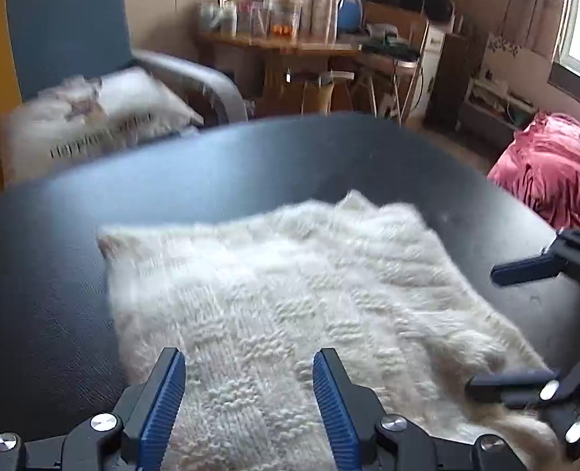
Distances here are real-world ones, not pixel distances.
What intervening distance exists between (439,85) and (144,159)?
2662mm

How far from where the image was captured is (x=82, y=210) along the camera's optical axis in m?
0.312

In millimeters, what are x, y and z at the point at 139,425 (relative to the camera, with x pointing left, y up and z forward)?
(35, -45, 67)

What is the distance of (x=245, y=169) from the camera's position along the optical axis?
0.402 metres

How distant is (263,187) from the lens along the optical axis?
37.6 cm

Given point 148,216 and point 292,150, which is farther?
point 292,150

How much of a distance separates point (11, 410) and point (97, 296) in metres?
0.113

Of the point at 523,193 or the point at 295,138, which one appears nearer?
the point at 295,138

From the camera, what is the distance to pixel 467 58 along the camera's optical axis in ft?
7.300

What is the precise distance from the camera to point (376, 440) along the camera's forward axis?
7.0cm

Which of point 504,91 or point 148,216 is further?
point 504,91

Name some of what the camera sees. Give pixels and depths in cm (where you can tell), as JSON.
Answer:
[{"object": "cream knitted sweater", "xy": [285, 298]}, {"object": "cluttered wooden desk", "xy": [291, 44], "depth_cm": 110.0}]

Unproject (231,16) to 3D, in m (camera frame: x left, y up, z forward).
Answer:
(0.205, 0.882, 1.176)

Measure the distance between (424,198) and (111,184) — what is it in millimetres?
373

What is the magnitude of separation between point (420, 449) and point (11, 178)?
0.856 m

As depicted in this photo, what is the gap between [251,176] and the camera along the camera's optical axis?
392 millimetres

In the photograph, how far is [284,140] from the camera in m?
0.481

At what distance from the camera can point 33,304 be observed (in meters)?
0.216
